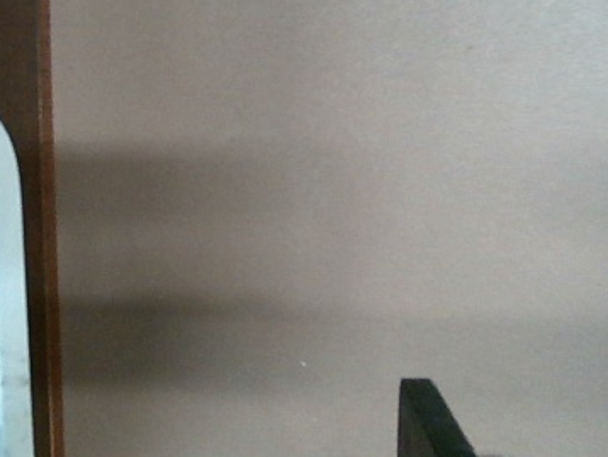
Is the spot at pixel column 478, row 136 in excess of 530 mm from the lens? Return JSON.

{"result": false}

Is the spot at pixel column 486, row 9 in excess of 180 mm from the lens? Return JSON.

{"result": true}

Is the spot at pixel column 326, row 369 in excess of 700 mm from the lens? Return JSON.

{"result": false}

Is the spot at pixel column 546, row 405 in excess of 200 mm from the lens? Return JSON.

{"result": true}

